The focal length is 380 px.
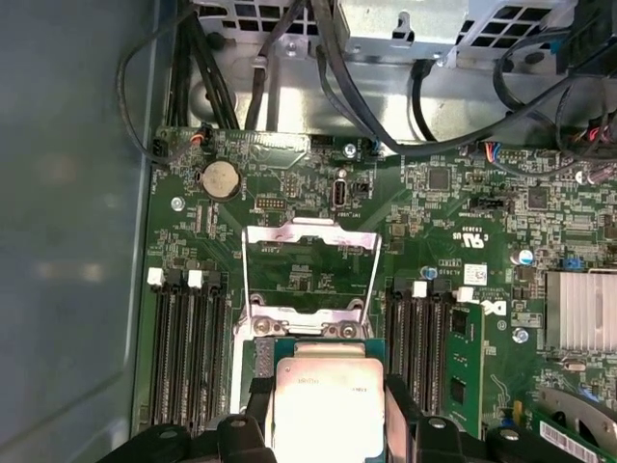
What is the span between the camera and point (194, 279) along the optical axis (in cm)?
19.4

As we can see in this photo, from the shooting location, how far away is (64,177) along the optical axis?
0.140 m

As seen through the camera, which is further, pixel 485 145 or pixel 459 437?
pixel 485 145

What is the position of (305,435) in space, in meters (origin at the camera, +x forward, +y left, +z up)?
(0.145, 0.001, -0.076)

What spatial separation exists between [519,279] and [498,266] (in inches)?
0.52

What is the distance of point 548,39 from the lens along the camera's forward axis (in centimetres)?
21.0

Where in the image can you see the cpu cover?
[308,228]

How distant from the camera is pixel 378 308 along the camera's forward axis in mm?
211

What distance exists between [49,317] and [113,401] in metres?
0.073

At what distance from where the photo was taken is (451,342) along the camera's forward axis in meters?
0.200

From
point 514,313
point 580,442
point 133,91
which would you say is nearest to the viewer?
point 580,442

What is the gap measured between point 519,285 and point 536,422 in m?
0.070

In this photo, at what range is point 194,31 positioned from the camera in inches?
8.70

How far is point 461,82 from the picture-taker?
0.777 feet

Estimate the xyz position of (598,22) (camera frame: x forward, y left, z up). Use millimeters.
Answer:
(157, -121, 88)

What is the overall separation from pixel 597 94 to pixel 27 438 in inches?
12.28

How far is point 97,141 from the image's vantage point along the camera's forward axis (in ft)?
0.530

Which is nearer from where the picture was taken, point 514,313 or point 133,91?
point 133,91
